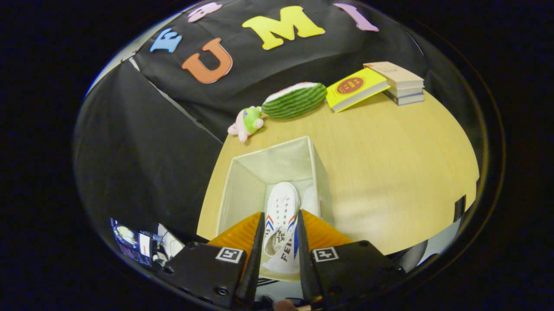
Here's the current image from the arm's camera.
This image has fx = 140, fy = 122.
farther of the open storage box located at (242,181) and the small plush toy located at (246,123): The small plush toy.
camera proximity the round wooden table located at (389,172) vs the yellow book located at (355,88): The round wooden table.
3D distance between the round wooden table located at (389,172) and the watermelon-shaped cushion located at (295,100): 17.0 inches.
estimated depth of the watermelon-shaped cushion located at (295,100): 19.6 inches.
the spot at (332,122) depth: 19.1 inches.
